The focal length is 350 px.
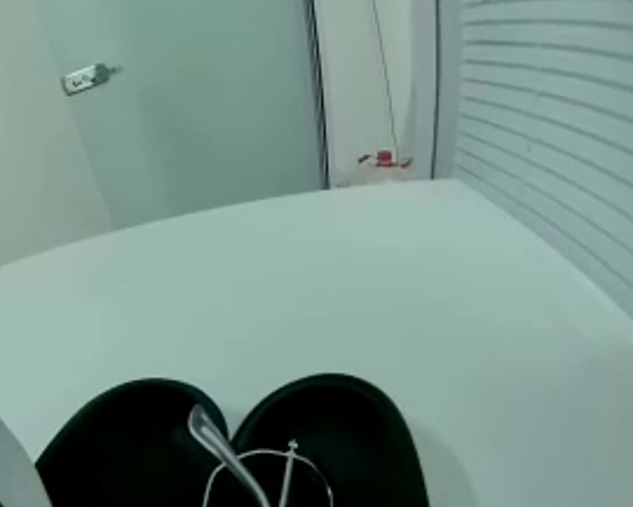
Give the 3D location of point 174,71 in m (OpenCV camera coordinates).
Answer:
(-0.436, -0.622, 1.127)

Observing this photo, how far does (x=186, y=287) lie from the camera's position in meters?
0.256

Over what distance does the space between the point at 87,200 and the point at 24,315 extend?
1199mm

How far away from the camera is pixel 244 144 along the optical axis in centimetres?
126.4

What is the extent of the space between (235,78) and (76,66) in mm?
542

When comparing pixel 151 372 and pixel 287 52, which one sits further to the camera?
pixel 287 52

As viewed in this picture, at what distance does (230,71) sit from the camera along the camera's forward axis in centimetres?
116.0

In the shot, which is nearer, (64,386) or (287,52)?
(64,386)

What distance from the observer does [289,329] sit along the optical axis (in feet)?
0.674

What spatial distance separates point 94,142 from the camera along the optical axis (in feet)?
3.817

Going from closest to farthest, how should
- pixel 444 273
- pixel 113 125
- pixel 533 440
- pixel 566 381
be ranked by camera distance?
1. pixel 533 440
2. pixel 566 381
3. pixel 444 273
4. pixel 113 125

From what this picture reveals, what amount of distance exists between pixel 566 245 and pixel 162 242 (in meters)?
0.351

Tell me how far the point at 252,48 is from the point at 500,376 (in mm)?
1250

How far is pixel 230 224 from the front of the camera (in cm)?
35.3

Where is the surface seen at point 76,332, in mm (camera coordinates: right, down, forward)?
(-175, 48, 219)

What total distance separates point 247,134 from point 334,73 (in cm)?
37.3

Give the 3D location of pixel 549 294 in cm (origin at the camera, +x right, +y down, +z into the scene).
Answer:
(15.6, 1.8, 22.4)

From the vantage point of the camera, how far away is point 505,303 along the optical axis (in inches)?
8.55

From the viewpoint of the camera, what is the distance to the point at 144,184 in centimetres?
125.6

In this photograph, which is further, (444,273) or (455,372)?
(444,273)

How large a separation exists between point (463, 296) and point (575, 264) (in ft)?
0.362

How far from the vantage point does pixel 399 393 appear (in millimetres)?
160

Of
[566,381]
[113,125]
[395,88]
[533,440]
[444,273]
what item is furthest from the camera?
[395,88]
